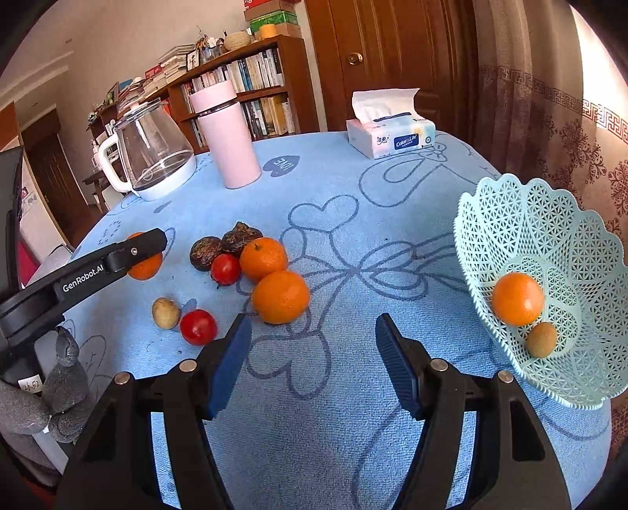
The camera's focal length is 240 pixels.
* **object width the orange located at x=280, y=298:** 39 millimeters.
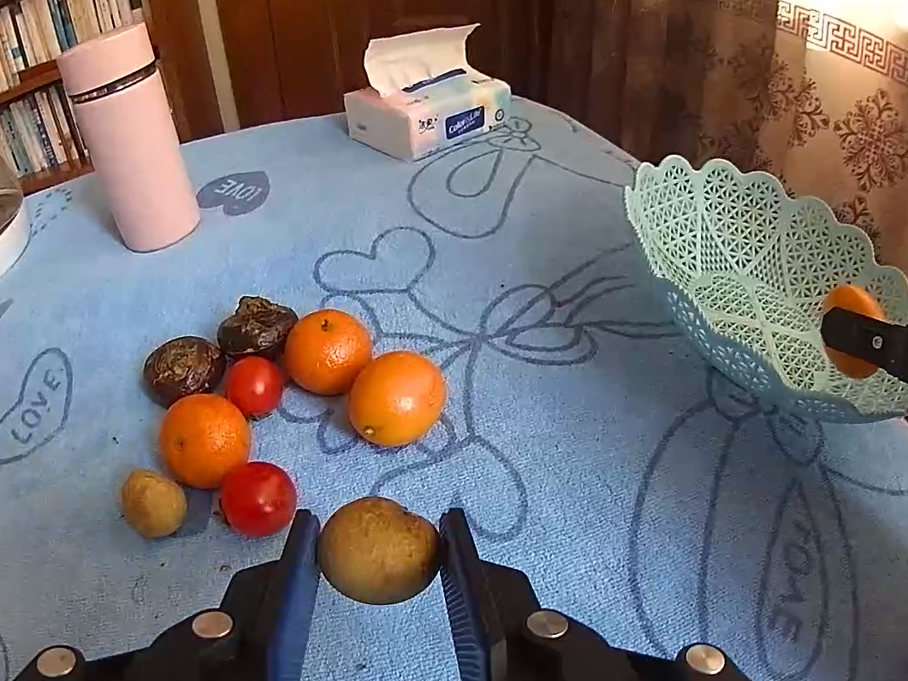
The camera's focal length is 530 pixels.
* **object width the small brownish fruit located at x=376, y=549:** 26 millimeters.
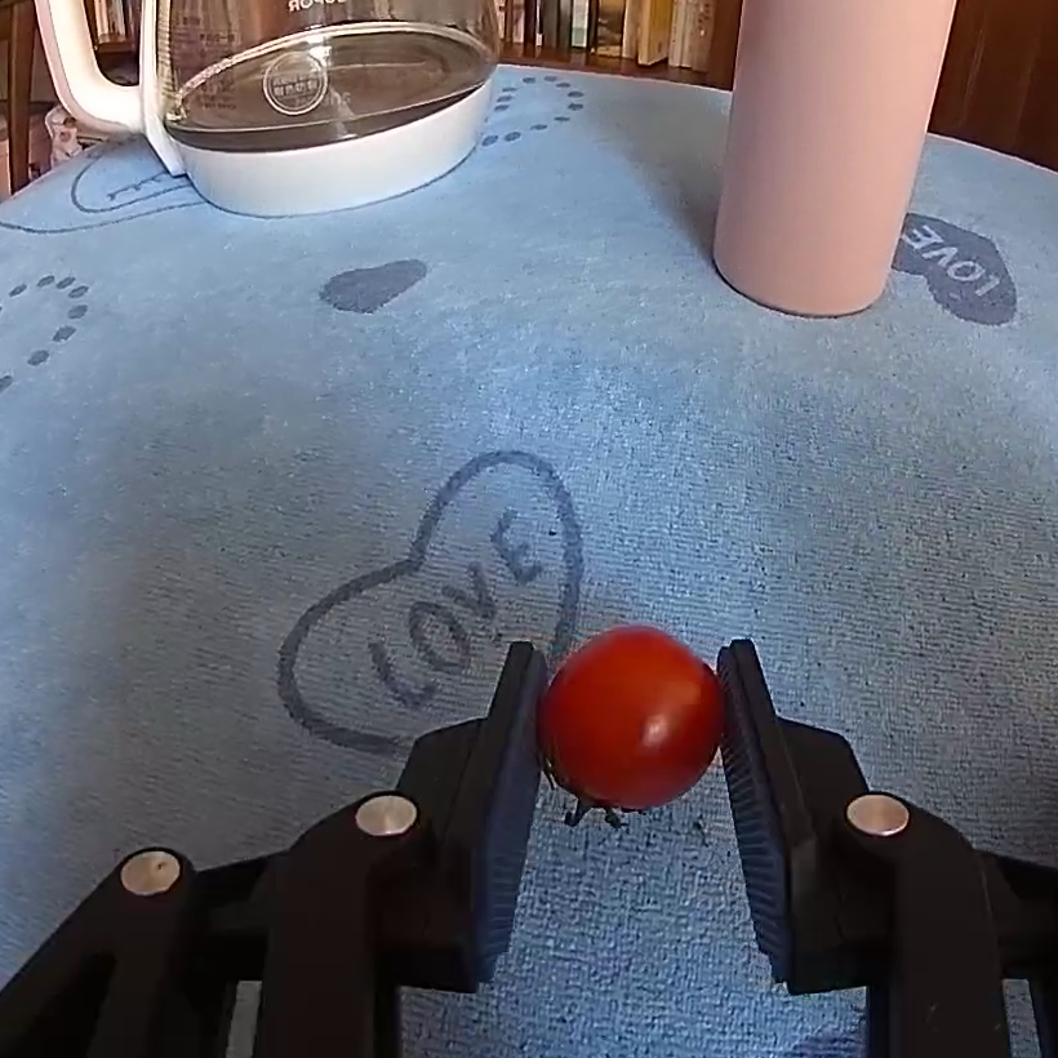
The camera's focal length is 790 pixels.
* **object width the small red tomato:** 25 millimeters.
